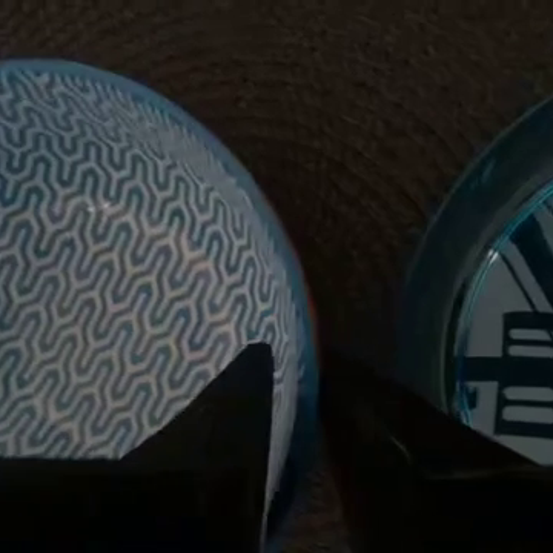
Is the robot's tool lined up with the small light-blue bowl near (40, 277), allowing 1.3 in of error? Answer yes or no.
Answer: no
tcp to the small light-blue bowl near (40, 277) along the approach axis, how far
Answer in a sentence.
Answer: The fingertips would come level with the small light-blue bowl near (40, 277) after a forward move of 1.0 in.
